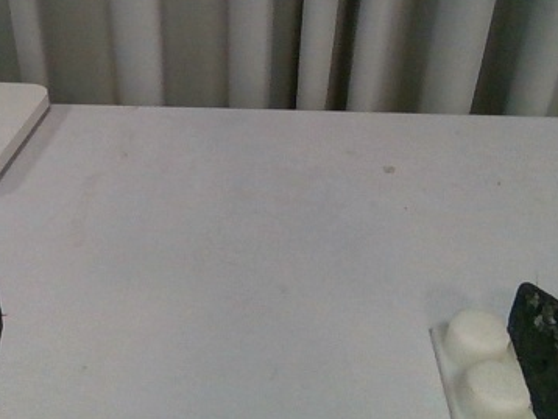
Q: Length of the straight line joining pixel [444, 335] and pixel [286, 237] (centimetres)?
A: approximately 10.8 centimetres
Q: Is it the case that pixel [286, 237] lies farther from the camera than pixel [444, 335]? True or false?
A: true
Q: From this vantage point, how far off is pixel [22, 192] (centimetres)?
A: approximately 41.0 centimetres
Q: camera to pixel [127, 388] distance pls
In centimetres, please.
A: approximately 28.8 centimetres
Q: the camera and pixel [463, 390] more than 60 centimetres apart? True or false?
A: false
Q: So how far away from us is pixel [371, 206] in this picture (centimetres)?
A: approximately 42.0 centimetres
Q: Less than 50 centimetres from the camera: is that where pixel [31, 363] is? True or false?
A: true
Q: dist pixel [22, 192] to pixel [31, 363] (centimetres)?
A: approximately 15.5 centimetres
